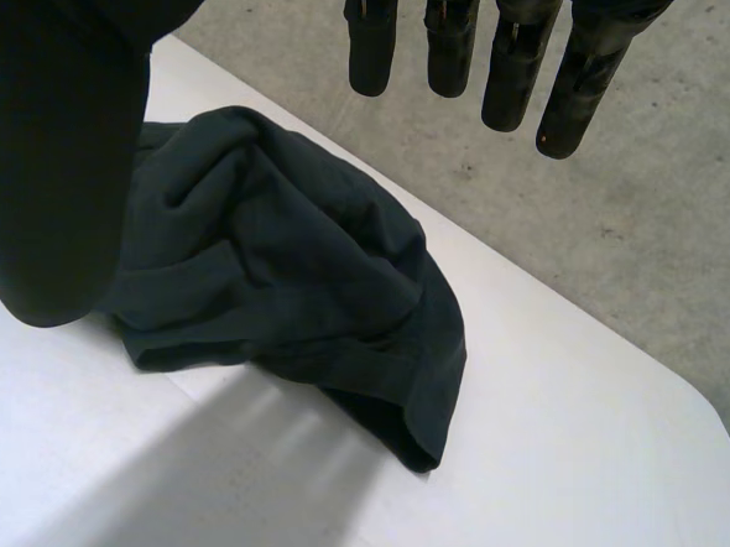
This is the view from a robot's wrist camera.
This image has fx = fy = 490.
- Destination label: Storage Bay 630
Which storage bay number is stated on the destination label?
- The destination label states storage bay 630.
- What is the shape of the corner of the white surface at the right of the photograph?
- Rounded
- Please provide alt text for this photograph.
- A crumpled dark cloth item lies on a white surface beneath black robotic fingers.
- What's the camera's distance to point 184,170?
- The camera is 25cm from point 184,170.
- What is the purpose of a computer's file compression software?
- File compression software reduces the amount of storage space that files occupy.
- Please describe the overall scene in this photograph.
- A dark, crumpled piece of fabric rests on a white surface with a speckled grey surface beyond its edge. Black gripper fingers extend into view from the top, and a larger dark part is visible at the left. A soft shadow falls across the white surface in the lower part of the photograph.
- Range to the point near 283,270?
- The point near 283,270 sits about 28cm away.
